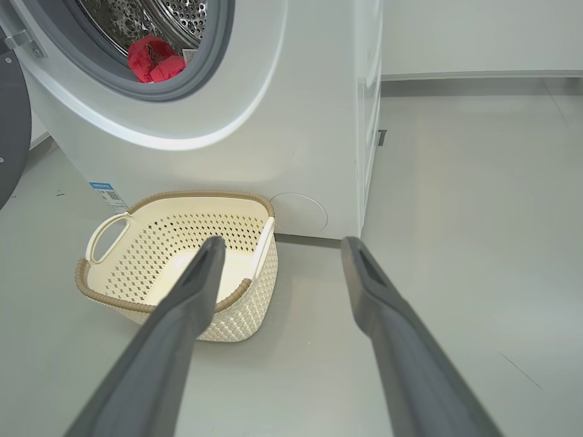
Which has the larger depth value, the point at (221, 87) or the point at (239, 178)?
The point at (239, 178)
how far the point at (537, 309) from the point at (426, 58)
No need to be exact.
~65 cm
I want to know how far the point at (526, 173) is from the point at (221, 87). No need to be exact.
~58 cm
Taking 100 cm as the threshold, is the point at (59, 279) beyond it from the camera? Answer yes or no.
No
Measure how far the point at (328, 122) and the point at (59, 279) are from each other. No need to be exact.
~60 cm
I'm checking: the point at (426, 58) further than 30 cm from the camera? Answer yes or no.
Yes
